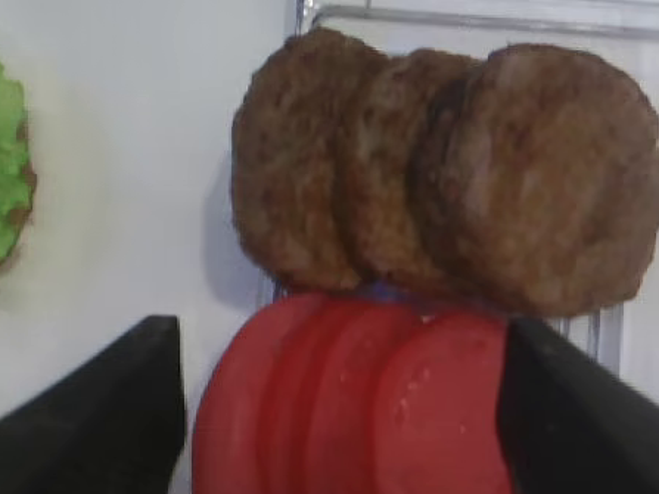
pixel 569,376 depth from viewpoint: 9.5 centimeters
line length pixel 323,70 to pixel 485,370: 11.6 centimeters
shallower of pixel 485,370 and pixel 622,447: pixel 622,447
